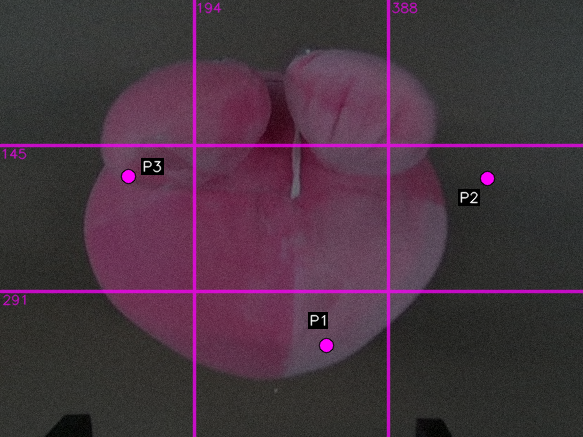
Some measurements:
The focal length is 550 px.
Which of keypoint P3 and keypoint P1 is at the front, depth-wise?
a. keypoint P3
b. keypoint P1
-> a.
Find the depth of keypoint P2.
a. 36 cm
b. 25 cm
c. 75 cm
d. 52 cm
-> a.
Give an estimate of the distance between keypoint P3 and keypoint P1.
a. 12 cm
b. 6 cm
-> a.
